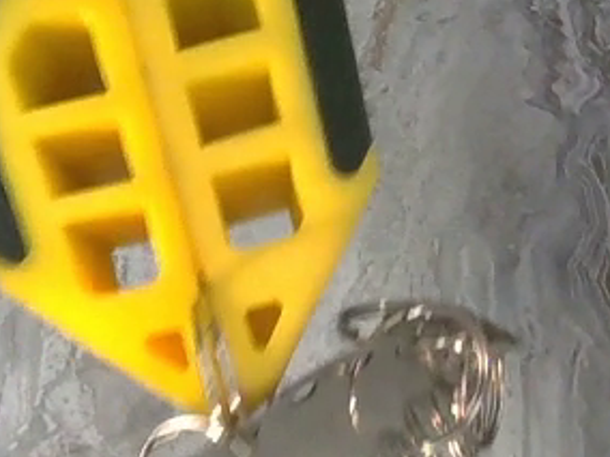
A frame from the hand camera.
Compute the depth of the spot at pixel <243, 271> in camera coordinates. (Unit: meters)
0.106 m.
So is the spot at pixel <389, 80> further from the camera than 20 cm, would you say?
Yes.
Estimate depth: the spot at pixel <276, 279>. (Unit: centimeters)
10.7 cm.
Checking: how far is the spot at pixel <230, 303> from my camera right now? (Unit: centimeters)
10.7 cm.
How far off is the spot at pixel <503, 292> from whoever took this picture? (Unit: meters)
0.324 m.
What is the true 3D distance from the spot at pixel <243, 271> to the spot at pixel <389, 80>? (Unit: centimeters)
27.7 cm.
